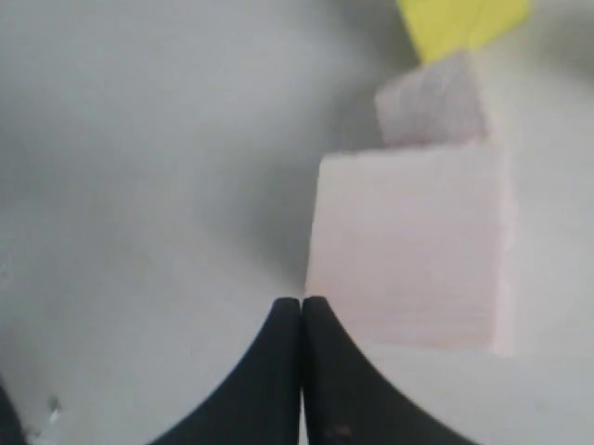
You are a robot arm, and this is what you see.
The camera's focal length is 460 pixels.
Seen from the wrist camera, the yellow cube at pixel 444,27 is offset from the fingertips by 3.2 inches to the right.
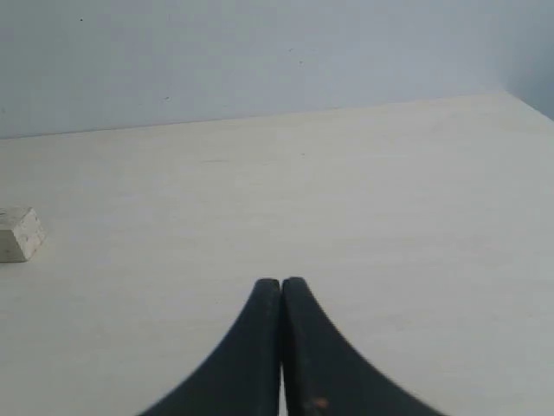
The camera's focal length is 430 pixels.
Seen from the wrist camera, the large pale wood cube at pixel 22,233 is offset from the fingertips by 9.6 inches to the left.
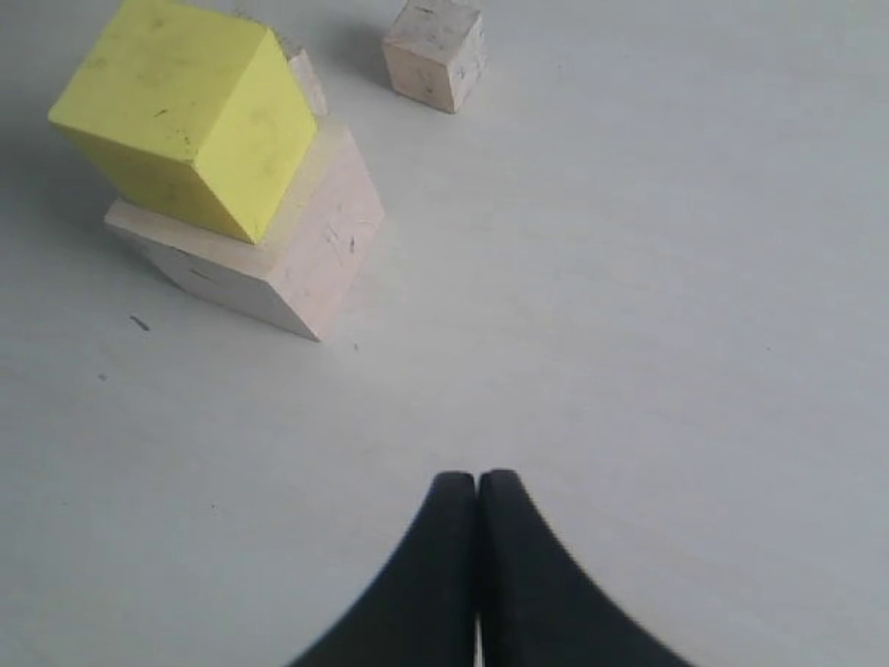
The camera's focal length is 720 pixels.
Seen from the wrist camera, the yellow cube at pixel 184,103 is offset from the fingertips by 3.8 inches to the left.
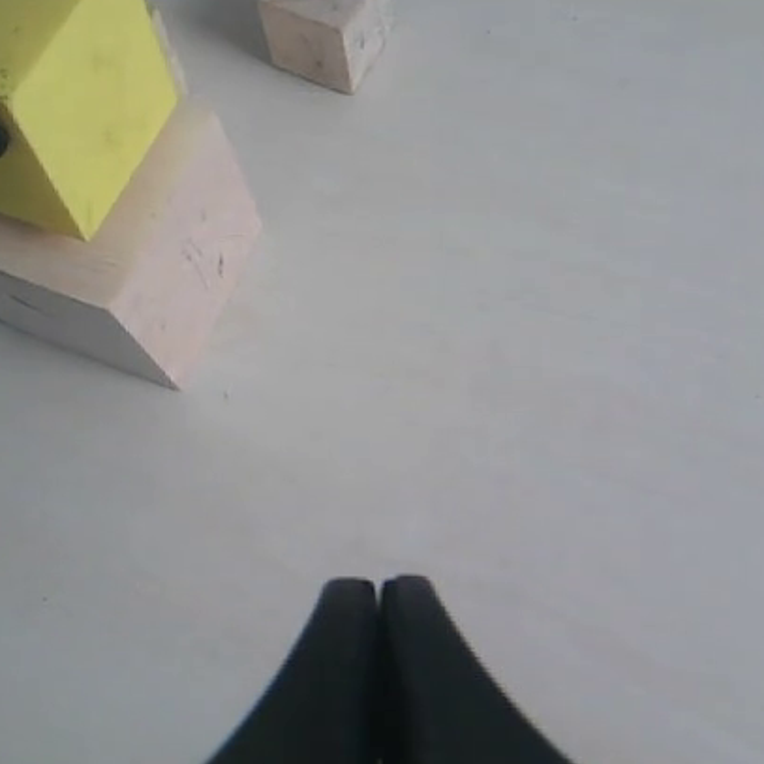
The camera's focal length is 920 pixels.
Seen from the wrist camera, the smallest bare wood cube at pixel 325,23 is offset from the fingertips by 0.6 inches to the left.
